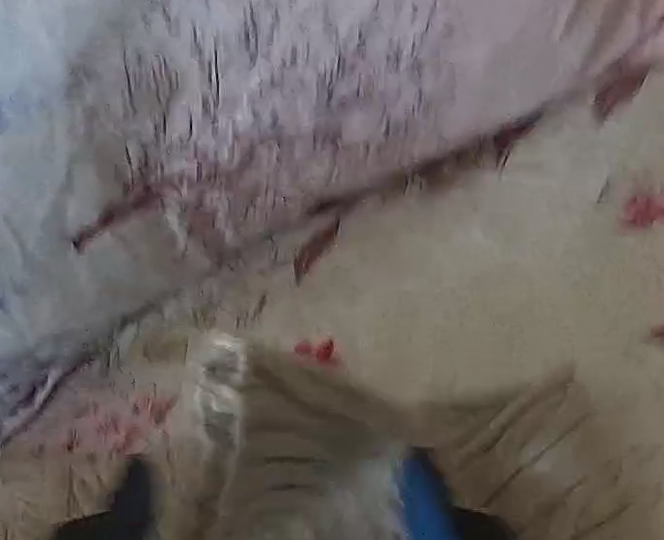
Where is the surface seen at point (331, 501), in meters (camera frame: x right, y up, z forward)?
(0.001, -0.059, 0.145)

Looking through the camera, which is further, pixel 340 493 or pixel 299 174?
pixel 299 174

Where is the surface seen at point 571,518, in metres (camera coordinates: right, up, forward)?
(0.055, -0.054, 0.118)

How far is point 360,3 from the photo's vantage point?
0.513ft

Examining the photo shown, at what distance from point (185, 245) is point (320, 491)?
0.10 metres

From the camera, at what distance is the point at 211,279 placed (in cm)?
22.9

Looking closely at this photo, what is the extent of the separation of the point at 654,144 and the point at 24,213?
8.49 inches

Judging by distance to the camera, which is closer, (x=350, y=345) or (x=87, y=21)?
(x=87, y=21)

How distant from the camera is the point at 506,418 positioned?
0.14 metres

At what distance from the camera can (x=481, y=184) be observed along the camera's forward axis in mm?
207

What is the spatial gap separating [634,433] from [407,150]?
11.7cm

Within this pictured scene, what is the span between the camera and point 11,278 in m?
0.19

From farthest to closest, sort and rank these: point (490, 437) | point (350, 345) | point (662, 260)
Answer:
point (350, 345) → point (662, 260) → point (490, 437)

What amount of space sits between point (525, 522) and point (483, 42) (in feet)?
0.45

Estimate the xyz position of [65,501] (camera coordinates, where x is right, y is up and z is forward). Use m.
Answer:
(-0.093, -0.081, 0.183)

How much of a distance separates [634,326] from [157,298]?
0.553ft

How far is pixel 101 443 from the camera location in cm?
20.2

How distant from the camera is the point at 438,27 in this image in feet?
0.55

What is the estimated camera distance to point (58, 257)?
18.7cm

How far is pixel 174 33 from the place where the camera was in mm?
151

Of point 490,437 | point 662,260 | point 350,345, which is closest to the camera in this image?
point 490,437

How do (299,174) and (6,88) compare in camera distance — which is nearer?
(6,88)
